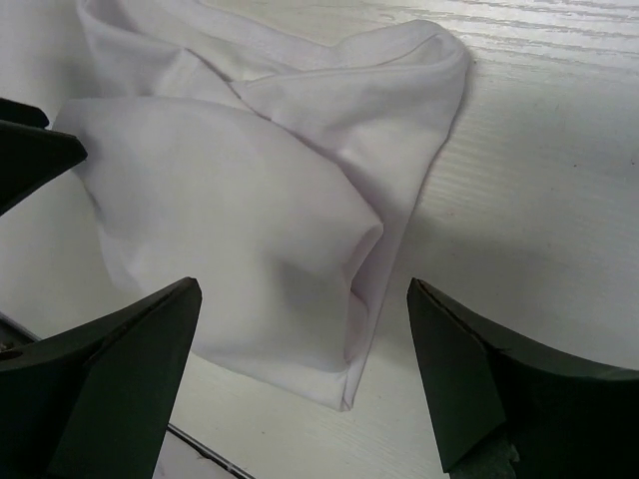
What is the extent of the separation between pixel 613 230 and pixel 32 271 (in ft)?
1.724

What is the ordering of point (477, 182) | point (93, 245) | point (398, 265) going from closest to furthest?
point (477, 182), point (398, 265), point (93, 245)

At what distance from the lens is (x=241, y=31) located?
0.688ft

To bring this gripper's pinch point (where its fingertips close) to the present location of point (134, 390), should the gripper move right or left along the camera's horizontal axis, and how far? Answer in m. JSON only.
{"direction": "left", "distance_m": 0.040}

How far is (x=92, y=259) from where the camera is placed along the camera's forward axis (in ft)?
1.198

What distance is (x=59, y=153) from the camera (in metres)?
0.209

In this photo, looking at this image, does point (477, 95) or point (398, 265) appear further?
point (398, 265)

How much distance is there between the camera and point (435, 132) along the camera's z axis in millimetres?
180

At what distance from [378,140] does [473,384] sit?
5.31 inches

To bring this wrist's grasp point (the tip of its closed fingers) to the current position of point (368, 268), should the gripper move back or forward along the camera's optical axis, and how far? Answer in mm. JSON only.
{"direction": "forward", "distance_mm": 74}

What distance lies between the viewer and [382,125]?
0.625 ft

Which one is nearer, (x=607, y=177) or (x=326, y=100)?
(x=607, y=177)

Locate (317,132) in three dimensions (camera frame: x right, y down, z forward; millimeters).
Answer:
(-1, -61, 209)

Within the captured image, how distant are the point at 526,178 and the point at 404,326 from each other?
0.340 feet

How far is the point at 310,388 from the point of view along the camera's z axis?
11.14 inches

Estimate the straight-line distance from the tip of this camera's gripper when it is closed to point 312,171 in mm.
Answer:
72

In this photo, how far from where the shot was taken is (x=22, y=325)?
19.90 inches

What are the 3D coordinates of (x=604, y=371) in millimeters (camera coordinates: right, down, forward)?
(49, 22, 67)

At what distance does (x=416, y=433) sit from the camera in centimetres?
25.0

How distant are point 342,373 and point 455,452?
0.165 metres

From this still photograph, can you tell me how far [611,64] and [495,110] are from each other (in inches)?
1.61

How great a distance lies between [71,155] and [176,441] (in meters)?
0.317

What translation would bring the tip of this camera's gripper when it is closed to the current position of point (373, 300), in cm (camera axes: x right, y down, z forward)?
(3.8, 1.6, 8.0)

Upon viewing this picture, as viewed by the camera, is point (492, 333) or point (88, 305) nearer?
point (492, 333)

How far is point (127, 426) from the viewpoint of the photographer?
95 millimetres

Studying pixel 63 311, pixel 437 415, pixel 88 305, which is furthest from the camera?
pixel 63 311

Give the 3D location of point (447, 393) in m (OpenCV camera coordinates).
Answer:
(0.035, 0.041, 0.107)
